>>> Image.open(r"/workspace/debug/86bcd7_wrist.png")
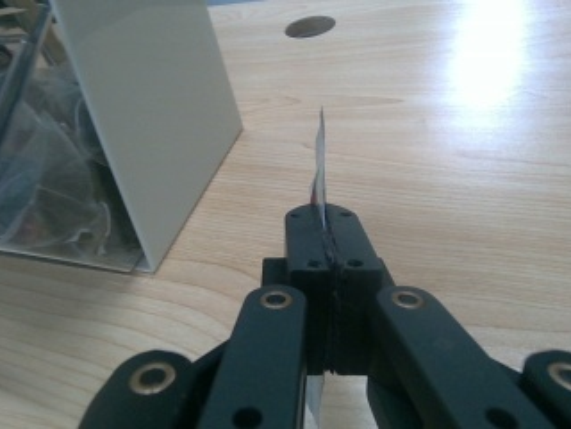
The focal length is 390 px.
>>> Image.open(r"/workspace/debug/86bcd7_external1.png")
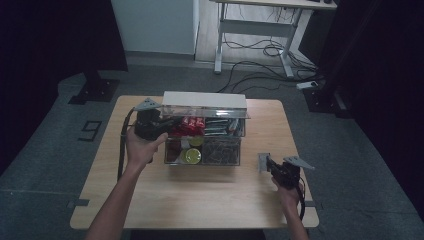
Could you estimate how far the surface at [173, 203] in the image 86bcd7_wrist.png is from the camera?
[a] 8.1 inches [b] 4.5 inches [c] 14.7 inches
[a] 8.1 inches
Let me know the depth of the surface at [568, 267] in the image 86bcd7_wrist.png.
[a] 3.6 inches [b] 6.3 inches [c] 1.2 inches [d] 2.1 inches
[b] 6.3 inches
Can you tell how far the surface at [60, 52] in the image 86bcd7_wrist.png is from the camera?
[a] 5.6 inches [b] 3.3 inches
[a] 5.6 inches
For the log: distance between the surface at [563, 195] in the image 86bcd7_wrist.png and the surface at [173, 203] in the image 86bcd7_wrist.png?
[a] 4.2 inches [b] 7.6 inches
[b] 7.6 inches
